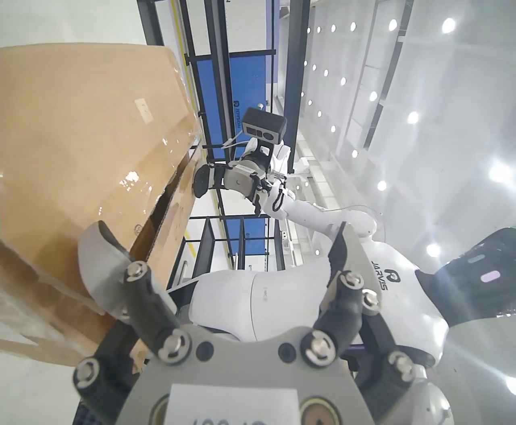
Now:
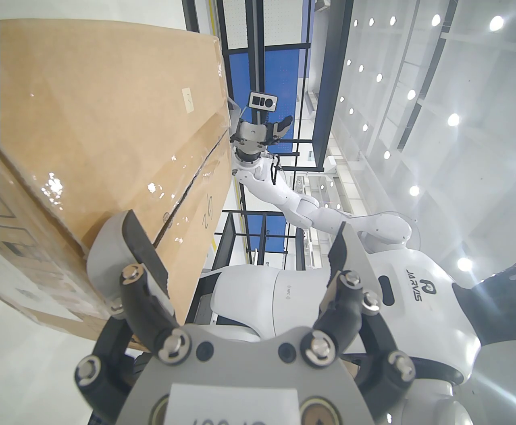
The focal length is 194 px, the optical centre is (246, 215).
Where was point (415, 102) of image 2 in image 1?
[377, 103]
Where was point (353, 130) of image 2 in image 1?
[323, 131]
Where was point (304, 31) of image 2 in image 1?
[269, 38]
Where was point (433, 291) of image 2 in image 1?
[398, 279]
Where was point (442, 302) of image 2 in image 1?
[407, 289]
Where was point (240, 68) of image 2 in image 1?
[206, 74]
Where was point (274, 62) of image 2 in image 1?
[240, 68]
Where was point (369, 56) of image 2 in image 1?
[333, 61]
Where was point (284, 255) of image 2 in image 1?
[266, 256]
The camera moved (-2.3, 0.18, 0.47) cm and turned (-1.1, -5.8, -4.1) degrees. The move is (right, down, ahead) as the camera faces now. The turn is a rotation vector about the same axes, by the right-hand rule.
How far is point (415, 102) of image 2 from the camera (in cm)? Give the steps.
In image 1: (377, 103)
Lens distortion: too large to triangulate
Estimated depth ≈ 370.3 cm
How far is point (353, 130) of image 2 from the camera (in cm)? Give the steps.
In image 1: (323, 131)
Lens distortion: small
Without the rotation = (323, 131) rotated by (1.1, 5.8, 4.1) degrees = (354, 129)
Disparity in x = 354 - 353 = 1 px, too small to triangulate
Estimated depth ≈ 534.1 cm
